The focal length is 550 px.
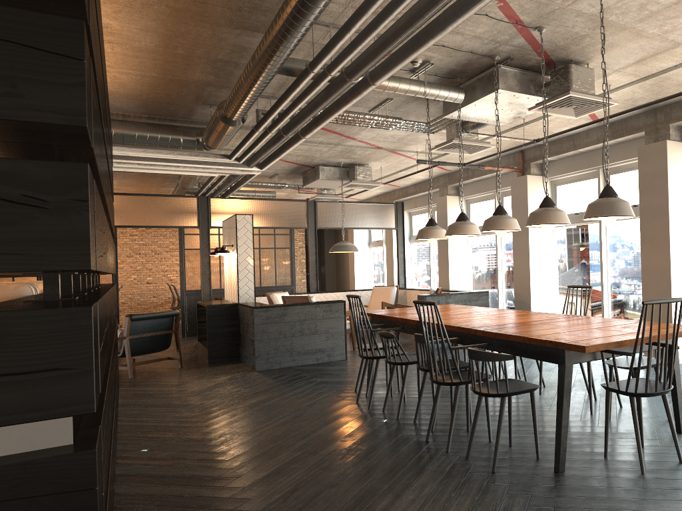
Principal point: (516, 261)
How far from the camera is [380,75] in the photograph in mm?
4147

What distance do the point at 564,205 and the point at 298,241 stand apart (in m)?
9.95

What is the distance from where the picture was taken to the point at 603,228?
8.16 meters

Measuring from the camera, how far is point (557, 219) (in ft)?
13.7

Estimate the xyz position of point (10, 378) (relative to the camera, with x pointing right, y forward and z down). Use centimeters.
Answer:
(-127, 140, 30)

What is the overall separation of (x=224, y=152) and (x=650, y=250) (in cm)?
650

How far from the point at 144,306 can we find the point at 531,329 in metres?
13.6

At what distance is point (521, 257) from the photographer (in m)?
9.03

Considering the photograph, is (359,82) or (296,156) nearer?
(359,82)

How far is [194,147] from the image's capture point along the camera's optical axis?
21.6 feet

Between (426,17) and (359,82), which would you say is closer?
(426,17)

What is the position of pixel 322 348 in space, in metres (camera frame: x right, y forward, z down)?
(-2.64, 7.53, 1.19)

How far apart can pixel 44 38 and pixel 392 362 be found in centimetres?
356

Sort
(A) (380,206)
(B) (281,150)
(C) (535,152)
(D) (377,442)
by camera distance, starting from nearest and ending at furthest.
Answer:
(D) (377,442) < (B) (281,150) < (C) (535,152) < (A) (380,206)

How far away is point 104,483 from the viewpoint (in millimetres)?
1797

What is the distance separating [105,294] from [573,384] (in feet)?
13.8

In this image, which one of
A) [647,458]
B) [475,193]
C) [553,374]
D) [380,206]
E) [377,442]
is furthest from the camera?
[380,206]

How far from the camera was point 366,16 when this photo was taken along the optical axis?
318cm

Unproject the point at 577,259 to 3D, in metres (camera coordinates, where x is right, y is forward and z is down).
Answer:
(0.96, 8.72, -0.02)

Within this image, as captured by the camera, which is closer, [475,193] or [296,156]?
[296,156]

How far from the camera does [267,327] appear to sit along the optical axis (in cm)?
714

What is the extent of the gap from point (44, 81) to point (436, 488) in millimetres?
2586

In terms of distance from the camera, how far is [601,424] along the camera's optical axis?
4296 millimetres
